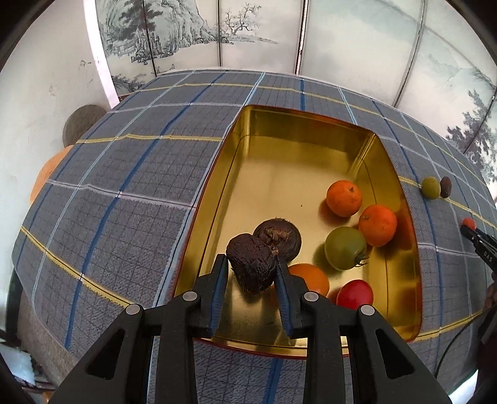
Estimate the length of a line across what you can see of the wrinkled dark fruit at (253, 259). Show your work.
True size: about 3.9 cm
Edges: (243, 233), (266, 289)
Size in pixels = sqrt((266 - 243)^2 + (289 - 233)^2) = 61 px
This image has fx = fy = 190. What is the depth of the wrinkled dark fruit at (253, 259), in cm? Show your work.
Distance from the camera = focal length * true size / size in pixels = 190 * 3.9 / 61 = 12.1 cm
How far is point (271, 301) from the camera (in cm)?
13.6
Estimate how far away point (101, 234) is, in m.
0.162
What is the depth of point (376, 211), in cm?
14.4
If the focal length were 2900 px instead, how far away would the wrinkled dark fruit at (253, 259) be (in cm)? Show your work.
Distance from the camera = focal length * true size / size in pixels = 2900 * 3.9 / 61 = 185.4 cm
